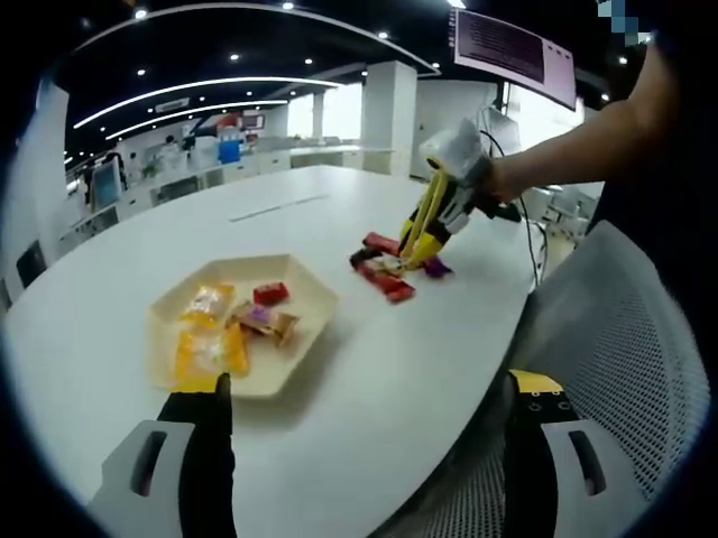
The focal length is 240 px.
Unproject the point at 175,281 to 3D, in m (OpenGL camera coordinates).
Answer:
(-0.300, -0.013, -0.281)

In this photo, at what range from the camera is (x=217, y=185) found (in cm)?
208.9

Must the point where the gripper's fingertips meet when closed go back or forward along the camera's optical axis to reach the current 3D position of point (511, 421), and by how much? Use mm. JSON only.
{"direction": "back", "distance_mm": 56}

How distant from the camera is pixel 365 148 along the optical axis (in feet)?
11.08

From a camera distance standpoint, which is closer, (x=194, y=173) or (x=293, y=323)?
(x=293, y=323)

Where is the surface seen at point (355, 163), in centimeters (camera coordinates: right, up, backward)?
(-17.2, 155.6, -308.8)

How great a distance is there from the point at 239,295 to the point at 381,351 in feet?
0.60

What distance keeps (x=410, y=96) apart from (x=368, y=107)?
84.4 centimetres

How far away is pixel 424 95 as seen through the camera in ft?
12.74

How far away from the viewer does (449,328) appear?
24.3cm

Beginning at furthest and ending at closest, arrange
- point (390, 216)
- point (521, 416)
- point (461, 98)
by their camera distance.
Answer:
point (461, 98)
point (390, 216)
point (521, 416)

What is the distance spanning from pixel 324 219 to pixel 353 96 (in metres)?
5.64

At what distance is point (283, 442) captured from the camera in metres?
0.13

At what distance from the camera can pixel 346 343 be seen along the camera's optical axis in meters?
0.22

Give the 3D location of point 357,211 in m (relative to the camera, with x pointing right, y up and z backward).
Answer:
(-0.024, 0.151, -0.563)

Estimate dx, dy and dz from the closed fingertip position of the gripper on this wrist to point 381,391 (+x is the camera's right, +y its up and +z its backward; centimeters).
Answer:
(1.5, -4.7, -5.4)

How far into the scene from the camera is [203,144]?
5.572ft

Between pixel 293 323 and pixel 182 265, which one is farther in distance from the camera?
pixel 182 265

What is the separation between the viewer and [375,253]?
361 mm

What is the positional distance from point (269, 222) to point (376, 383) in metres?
0.43

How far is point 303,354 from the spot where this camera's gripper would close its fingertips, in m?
0.07

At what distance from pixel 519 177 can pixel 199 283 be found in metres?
0.46

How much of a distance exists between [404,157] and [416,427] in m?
4.75

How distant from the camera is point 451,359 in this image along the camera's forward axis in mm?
208

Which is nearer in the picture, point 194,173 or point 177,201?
point 177,201

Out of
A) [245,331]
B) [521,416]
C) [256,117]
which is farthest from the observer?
[256,117]

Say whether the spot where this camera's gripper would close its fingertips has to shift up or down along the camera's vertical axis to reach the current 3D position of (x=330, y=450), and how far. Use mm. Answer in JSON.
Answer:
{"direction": "down", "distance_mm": 75}
